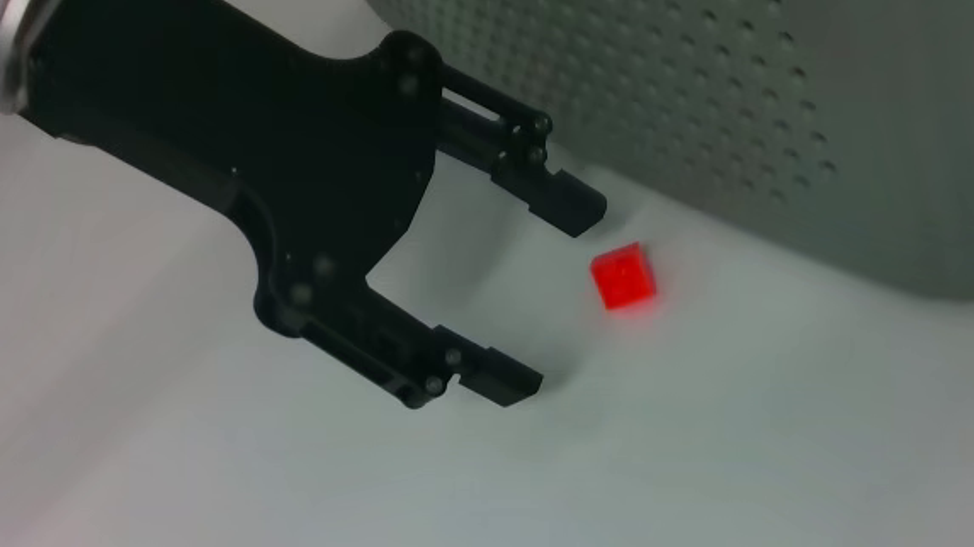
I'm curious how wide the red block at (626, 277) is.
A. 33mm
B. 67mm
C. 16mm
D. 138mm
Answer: C.
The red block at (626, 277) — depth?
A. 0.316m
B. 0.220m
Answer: A.
